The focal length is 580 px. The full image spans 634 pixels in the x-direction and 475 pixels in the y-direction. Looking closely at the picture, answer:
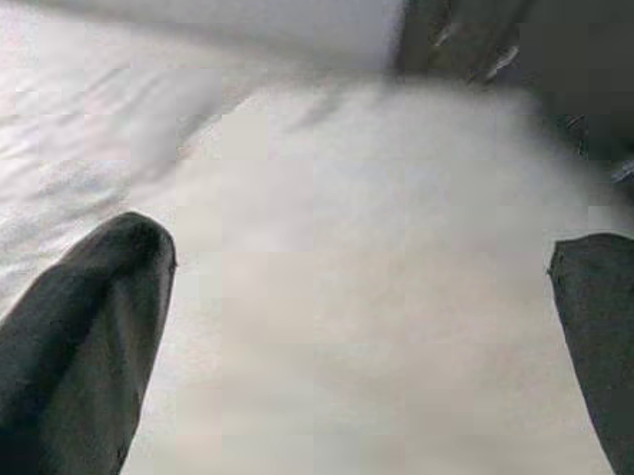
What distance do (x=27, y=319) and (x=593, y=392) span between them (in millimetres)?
80

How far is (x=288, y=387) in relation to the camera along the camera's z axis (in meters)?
0.176

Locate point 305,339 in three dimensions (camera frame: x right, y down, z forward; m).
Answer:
(-0.004, 0.035, 0.199)

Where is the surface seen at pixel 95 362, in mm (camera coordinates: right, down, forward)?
(-26, 15, 68)

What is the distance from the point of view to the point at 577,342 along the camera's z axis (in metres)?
0.095

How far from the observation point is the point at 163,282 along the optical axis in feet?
0.317

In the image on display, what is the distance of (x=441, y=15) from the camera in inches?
31.73

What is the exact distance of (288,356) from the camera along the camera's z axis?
7.38 inches

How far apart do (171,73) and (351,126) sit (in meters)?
0.626

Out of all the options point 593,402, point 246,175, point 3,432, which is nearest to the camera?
point 3,432

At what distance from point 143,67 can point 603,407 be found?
928 mm

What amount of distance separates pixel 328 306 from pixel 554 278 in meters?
0.122

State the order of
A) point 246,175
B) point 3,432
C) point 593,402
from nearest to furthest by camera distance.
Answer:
point 3,432, point 593,402, point 246,175

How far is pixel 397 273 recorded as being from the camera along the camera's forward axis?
9.86 inches

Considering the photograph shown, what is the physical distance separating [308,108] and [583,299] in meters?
0.300

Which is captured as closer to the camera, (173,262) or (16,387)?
(16,387)

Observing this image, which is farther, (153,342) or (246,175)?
(246,175)

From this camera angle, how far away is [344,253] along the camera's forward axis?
0.248 m

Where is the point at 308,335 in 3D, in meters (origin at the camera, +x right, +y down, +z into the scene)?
(-0.003, 0.034, 0.201)

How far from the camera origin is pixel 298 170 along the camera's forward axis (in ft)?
0.982

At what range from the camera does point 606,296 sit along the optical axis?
8.6 cm

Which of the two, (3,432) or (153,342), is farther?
(153,342)
